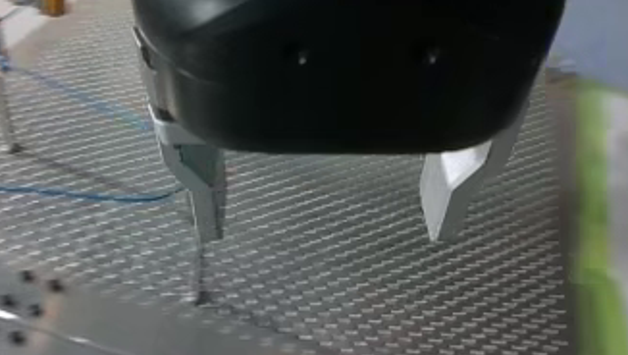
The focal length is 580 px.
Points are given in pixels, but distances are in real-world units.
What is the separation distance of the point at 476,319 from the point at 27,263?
443 mm

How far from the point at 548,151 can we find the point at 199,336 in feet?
1.80

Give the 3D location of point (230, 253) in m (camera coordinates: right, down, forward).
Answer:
(-0.087, 0.079, 0.601)

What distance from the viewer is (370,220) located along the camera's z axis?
66.9 cm

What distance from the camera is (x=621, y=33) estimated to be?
3.676ft

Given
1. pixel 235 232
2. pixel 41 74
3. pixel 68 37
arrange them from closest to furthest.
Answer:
pixel 235 232, pixel 41 74, pixel 68 37

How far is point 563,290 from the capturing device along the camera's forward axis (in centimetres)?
63.6

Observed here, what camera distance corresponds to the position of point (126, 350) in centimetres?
50.1

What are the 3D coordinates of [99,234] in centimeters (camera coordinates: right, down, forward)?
(-22.1, 5.9, 59.2)

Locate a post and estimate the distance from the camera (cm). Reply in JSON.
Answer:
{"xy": [199, 265], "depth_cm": 52.8}

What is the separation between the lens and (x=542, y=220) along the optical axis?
28.09 inches

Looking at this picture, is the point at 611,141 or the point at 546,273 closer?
the point at 546,273

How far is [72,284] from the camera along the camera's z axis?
0.54m

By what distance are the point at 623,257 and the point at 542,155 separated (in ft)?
0.59

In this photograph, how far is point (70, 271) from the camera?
1.811 ft

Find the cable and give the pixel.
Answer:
[12,190]

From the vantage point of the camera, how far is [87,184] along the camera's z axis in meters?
0.64

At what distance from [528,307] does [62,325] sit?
17.92 inches

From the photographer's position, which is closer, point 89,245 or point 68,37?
point 89,245
